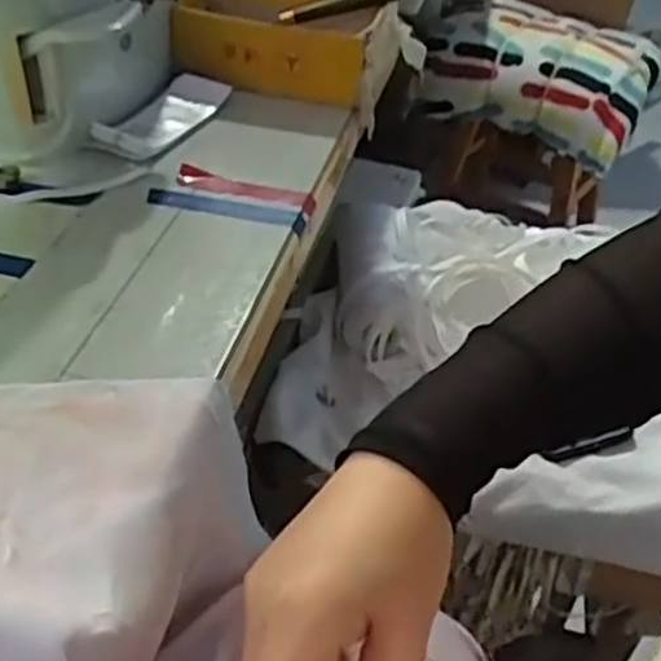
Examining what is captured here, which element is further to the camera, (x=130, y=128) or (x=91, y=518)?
(x=130, y=128)

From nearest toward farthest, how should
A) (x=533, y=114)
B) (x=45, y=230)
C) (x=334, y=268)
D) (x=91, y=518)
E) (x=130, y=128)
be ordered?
(x=91, y=518)
(x=45, y=230)
(x=130, y=128)
(x=334, y=268)
(x=533, y=114)

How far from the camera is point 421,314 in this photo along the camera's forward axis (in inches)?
30.78

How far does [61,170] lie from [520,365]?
308 millimetres

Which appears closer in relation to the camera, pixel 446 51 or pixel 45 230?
pixel 45 230

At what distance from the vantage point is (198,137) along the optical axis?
56.8cm

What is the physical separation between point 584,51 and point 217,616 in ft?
4.933

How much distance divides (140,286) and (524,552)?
0.396 m

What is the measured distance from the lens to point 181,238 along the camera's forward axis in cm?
46.6

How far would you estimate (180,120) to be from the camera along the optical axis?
570mm

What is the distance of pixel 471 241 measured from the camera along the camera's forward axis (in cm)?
88.5

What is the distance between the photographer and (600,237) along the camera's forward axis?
0.912m

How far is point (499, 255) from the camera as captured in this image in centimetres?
85.3

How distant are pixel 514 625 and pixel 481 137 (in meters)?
1.441

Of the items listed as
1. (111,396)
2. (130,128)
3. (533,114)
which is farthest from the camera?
(533,114)

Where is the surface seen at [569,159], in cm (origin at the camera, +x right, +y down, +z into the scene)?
(47.9, -34.2, 170.4)

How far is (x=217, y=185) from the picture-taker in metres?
0.513

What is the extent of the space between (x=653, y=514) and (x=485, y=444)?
357 millimetres

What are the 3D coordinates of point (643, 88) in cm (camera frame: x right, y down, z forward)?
(60.8, -47.0, 165.3)

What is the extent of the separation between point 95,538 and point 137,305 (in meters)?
0.140

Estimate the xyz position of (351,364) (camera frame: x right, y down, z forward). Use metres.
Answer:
(0.019, 0.031, 0.774)

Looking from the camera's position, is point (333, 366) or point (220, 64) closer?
point (220, 64)

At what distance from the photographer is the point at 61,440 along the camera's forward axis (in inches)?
13.56
